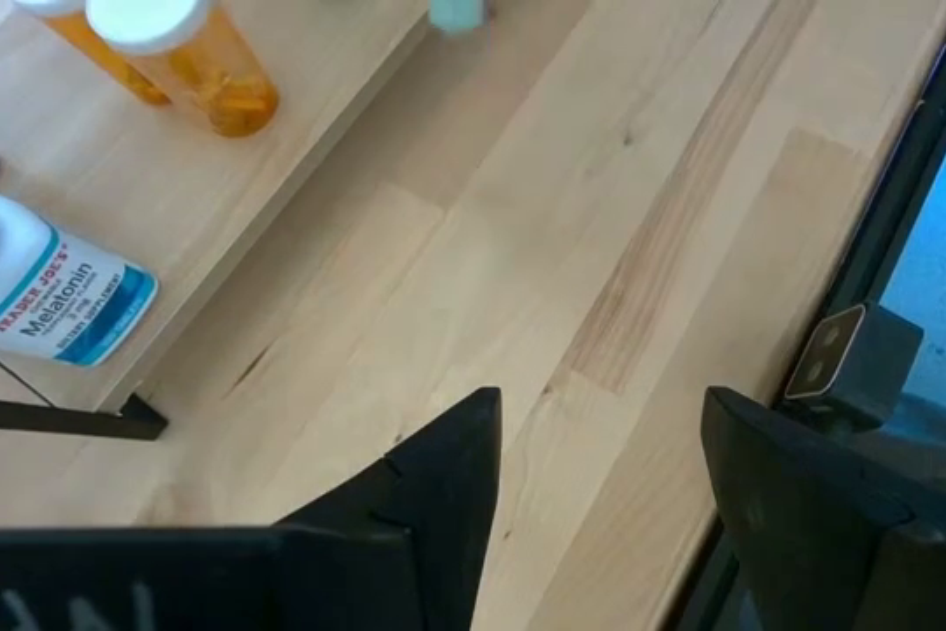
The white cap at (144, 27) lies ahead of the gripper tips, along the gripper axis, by 14.1 cm.
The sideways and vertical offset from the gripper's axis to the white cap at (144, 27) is 16.4 cm to the left and 8.7 cm up.
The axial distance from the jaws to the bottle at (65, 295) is 10.6 cm.
